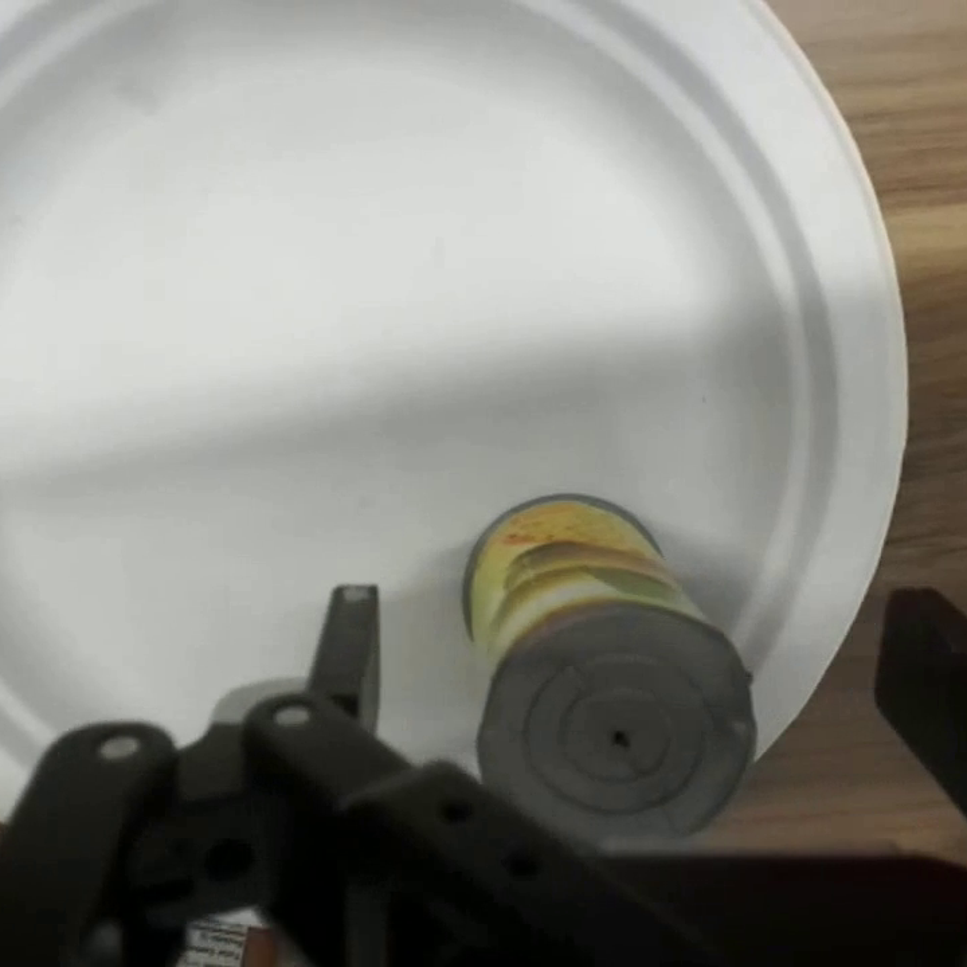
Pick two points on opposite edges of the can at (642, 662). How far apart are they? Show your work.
True size ~ 3.8 cm
Edge pixels: (493, 677), (737, 654)
Size in pixels = sqrt((737 - 493)**2 + (677 - 654)**2) = 245 px
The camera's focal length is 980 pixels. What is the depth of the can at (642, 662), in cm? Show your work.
Depth = focal length * true size / size in pixels = 980 * 3.8 / 245 = 15.2 cm
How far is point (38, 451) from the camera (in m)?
0.203
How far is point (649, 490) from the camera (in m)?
0.210
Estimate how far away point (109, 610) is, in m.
0.214
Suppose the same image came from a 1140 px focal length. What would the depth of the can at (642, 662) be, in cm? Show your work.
Depth = focal length * true size / size in pixels = 1140 * 3.8 / 245 = 17.7 cm
